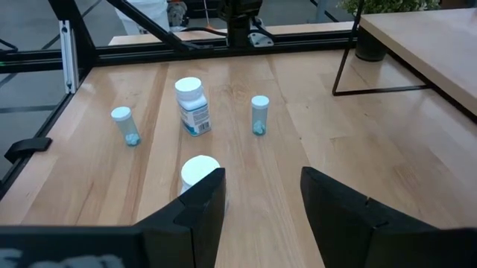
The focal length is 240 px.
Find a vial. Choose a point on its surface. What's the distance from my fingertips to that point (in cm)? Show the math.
Where the fingertips would meet: at (263, 176), depth ≈ 10.9 cm
Vial: at (121, 115), depth ≈ 34.4 cm
Ahead = object depth - fingertip depth = 34.4 - 10.9 = 23.5 cm
Right of the fingertips ≈ -17.9 cm
Down from the fingertips ≈ -4.8 cm
Total distance = sqrt(ahead^2 + right^2 + down^2) = sqrt(23.5^2 + (-17.9)^2 + (-4.8)^2) = 29.9 cm
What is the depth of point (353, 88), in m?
0.48
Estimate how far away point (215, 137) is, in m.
0.39
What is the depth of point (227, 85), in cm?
50.4
